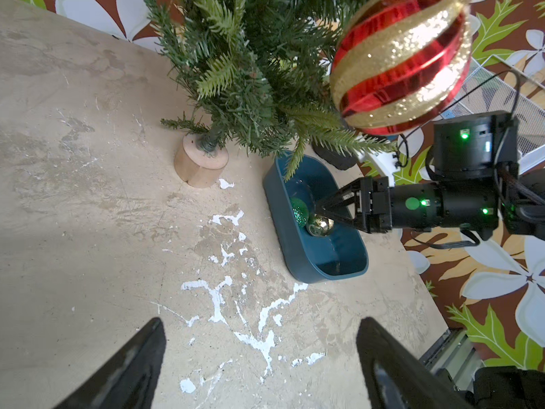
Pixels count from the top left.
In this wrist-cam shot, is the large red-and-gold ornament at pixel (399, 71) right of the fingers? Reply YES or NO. YES
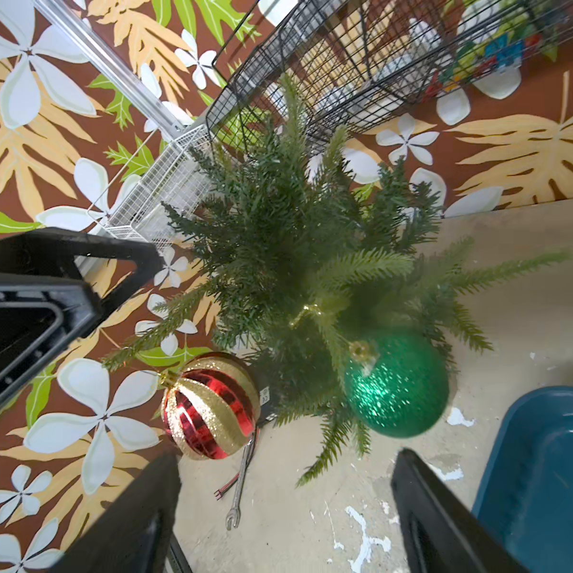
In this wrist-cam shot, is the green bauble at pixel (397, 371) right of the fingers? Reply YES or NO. YES
